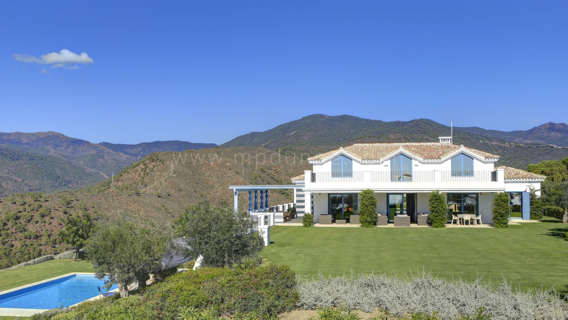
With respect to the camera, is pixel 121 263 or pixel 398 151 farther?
pixel 398 151

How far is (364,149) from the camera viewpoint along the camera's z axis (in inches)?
993

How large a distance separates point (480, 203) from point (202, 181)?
36271 mm

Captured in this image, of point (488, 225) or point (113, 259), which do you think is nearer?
point (113, 259)

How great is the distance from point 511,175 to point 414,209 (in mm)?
6154

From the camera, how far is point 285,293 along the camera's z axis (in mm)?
8422

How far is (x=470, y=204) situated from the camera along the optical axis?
73.3ft

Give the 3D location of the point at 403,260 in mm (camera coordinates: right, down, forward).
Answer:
(3862, 3215, 13047)

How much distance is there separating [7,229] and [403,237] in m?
24.4

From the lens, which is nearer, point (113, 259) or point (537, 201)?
point (113, 259)

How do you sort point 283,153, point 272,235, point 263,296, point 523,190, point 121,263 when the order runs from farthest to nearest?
point 283,153 > point 523,190 > point 272,235 > point 121,263 > point 263,296

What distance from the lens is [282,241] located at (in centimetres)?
1744

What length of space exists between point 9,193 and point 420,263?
71918 millimetres

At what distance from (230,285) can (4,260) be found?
21.0 meters

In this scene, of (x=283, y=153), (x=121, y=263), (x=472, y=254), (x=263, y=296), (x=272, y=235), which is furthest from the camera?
(x=283, y=153)

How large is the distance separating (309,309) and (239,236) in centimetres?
389

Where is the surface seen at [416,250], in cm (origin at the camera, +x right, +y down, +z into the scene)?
(477, 326, 1455)

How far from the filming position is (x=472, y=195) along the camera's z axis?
22156mm

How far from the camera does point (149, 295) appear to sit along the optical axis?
8.66 meters

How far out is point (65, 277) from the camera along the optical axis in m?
15.2

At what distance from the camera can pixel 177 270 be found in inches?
548

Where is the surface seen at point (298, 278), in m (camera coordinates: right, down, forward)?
(0.37, 2.97, 10.18)

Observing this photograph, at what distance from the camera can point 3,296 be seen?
42.9ft
